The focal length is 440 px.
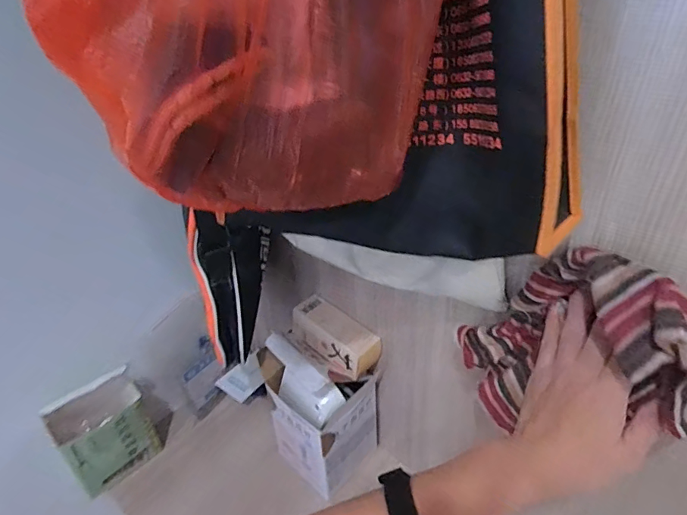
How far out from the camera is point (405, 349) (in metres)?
0.571

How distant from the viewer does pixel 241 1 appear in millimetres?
198

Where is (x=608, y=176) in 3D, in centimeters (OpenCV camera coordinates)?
(19.1, -5.9, 31.1)

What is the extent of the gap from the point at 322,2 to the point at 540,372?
327 millimetres

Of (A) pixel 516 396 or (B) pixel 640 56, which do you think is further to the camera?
(A) pixel 516 396

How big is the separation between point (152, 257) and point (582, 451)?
574 mm

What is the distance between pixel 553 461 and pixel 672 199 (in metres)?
0.204

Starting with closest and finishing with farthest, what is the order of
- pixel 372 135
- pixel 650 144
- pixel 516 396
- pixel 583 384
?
pixel 372 135
pixel 650 144
pixel 583 384
pixel 516 396

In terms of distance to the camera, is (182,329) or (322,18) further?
(182,329)

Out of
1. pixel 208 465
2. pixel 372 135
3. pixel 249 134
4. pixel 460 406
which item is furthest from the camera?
pixel 208 465

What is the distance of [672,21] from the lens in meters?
0.249

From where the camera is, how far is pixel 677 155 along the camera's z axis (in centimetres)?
27.9

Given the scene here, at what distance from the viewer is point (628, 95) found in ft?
0.917

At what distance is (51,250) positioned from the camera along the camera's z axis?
1.680 ft

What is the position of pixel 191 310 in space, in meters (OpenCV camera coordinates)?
(-0.260, 0.090, 0.767)

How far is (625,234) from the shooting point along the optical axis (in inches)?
12.70

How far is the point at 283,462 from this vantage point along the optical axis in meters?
0.764

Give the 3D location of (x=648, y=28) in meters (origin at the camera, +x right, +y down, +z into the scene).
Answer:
(0.186, -0.139, 0.258)

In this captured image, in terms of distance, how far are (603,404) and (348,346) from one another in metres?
0.314

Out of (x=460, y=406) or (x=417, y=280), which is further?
(x=460, y=406)

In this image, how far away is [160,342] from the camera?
757 mm

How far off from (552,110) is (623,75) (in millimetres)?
89

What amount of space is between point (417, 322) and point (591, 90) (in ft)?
1.038
